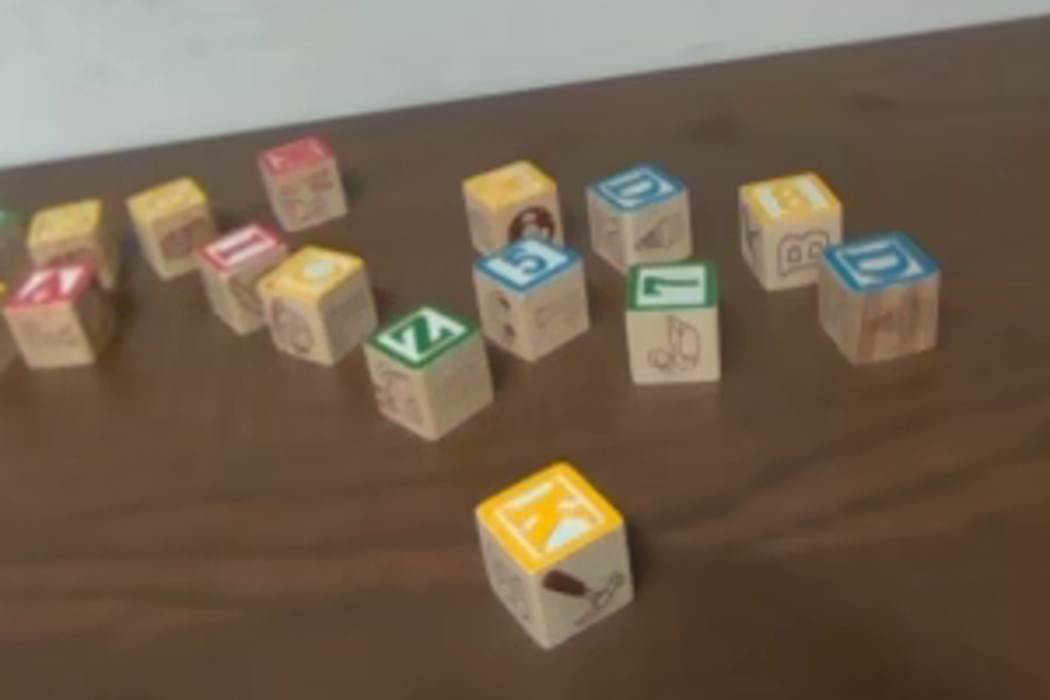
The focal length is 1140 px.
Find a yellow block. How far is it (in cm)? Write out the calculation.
Pixel: (551, 516)
Edges: (502, 541), (595, 491)
Size in the image = sqrt((595 - 502)**2 + (541 - 491)**2) = 106 px
Actual size ~ 2.8 cm
Depth = focal length * actual size / size in the image = 1140 * 2.8 / 106 = 30.1 cm
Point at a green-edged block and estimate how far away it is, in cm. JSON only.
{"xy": [425, 330], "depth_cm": 38.2}
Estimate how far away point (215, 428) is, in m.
0.406
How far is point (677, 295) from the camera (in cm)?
37.9
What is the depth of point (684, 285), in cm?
38.2
